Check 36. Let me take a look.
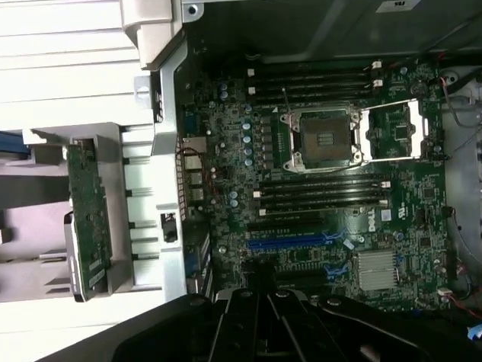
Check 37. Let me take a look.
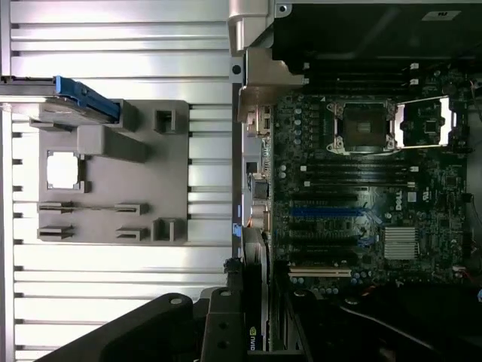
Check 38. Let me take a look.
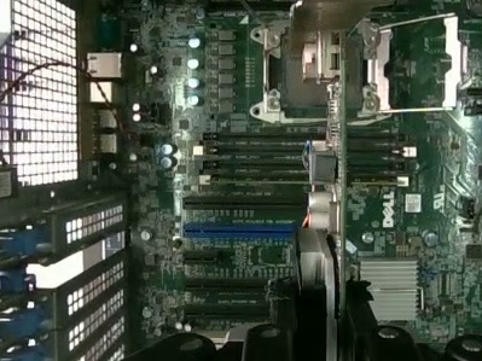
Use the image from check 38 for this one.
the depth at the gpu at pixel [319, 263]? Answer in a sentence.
In camera coordinates, the gpu at pixel [319, 263] has a depth of 14.7 centimetres.
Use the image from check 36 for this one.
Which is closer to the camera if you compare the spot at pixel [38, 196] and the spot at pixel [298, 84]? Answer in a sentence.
In the comparison between the spot at pixel [38, 196] and the spot at pixel [298, 84], the closer to the camera is the spot at pixel [38, 196].
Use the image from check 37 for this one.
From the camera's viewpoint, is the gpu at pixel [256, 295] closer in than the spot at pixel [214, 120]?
yes
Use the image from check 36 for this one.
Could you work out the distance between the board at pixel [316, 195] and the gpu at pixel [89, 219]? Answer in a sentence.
The real-world distance between the board at pixel [316, 195] and the gpu at pixel [89, 219] is approximately 25.0 centimetres.
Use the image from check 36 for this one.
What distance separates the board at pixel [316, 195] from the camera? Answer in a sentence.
The camera sees the board at pixel [316, 195] at a depth of 35.2 centimetres.
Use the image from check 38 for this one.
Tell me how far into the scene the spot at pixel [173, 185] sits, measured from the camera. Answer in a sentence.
The camera's distance to the spot at pixel [173, 185] comes out to 36.1 centimetres.
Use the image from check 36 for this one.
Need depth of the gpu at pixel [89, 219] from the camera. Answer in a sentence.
The photo places the gpu at pixel [89, 219] at a depth of 30.7 centimetres.
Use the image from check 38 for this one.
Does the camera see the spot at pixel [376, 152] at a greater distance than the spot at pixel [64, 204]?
yes
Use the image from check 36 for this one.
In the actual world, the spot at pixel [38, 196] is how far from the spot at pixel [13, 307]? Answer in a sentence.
The estimated distance from the spot at pixel [13, 307] to the spot at pixel [38, 196] is 18.2 centimetres.
